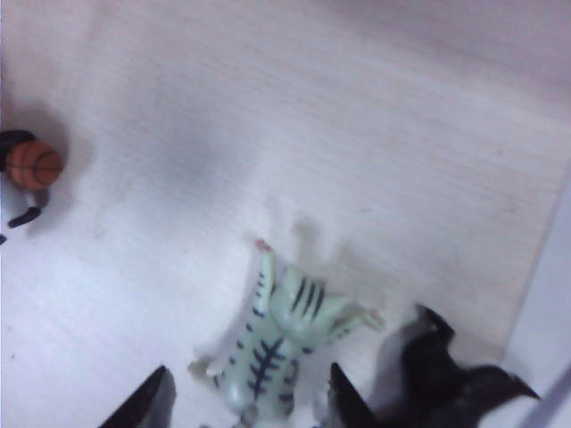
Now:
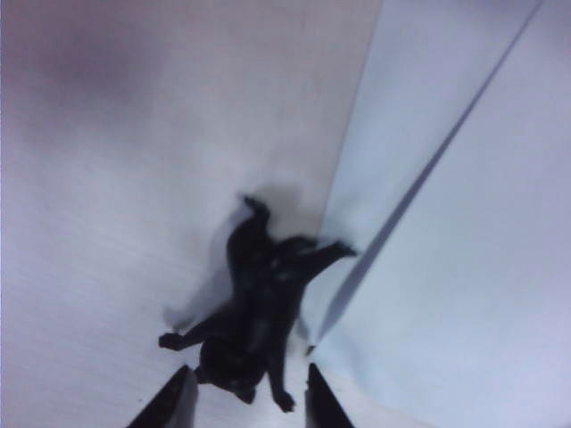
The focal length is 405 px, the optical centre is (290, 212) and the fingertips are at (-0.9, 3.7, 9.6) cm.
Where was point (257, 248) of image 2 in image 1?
[433, 363]
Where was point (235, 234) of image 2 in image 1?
[412, 344]
